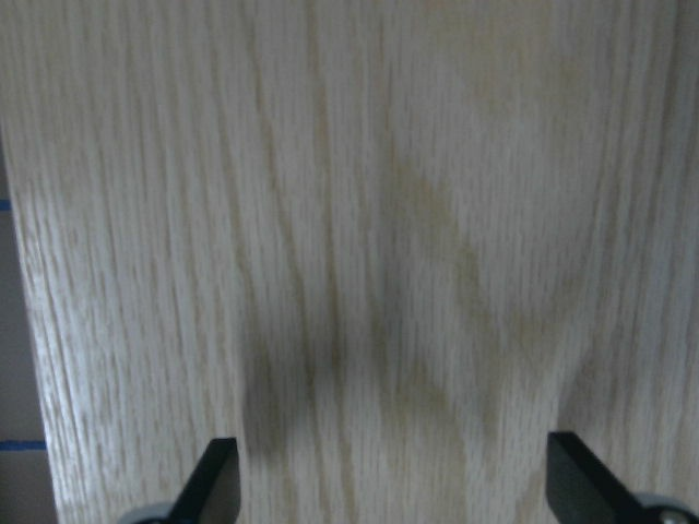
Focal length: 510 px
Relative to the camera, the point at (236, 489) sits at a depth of 14 cm.
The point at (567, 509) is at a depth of 13 cm.
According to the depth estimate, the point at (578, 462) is 13 cm from the camera.
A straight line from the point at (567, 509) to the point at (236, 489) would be 9 cm long.
